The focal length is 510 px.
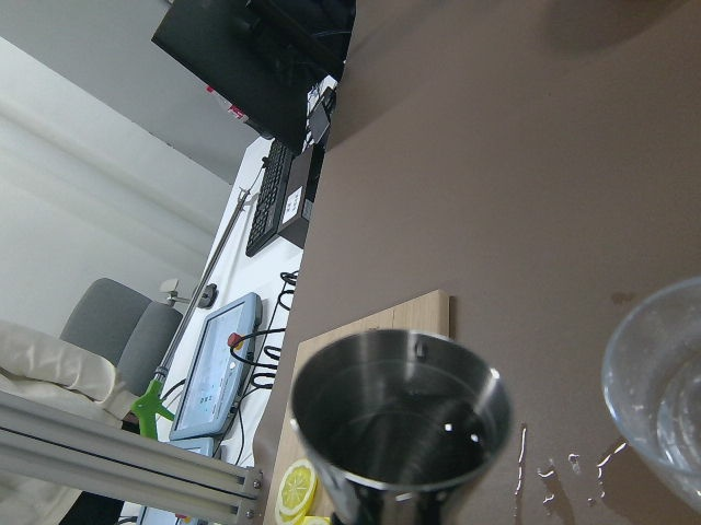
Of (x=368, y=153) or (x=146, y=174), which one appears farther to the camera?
(x=146, y=174)

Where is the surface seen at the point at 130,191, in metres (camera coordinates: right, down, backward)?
(-1.082, -0.362, -2.504)

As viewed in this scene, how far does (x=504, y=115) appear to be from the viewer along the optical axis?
60.9 centimetres

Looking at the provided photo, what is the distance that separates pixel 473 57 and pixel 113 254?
2.38m

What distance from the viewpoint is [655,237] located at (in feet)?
1.29

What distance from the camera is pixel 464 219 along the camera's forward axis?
572 mm

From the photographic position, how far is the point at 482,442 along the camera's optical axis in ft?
0.69

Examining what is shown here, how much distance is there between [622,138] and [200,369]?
37.15 inches

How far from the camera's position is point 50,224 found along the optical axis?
2.47 metres

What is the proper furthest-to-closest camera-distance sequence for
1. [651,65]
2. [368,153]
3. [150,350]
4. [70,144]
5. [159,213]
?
[159,213]
[70,144]
[150,350]
[368,153]
[651,65]

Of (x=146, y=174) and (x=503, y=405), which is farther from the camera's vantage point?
(x=146, y=174)

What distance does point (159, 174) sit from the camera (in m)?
2.45

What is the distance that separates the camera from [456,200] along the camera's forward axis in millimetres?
600

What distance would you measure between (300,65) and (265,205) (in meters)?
0.35

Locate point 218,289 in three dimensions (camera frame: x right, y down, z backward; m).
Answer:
(-0.350, 0.063, -1.348)

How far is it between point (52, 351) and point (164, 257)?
1472mm

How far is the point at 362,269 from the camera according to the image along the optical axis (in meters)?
0.68

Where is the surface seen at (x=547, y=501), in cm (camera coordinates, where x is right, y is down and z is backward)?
(13.9, 16.7, -35.9)

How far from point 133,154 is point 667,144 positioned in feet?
7.79

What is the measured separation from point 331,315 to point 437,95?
1.181 feet

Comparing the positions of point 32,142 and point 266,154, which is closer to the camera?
point 266,154

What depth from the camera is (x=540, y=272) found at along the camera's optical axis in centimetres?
45.9

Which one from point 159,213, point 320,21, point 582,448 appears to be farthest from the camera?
point 159,213
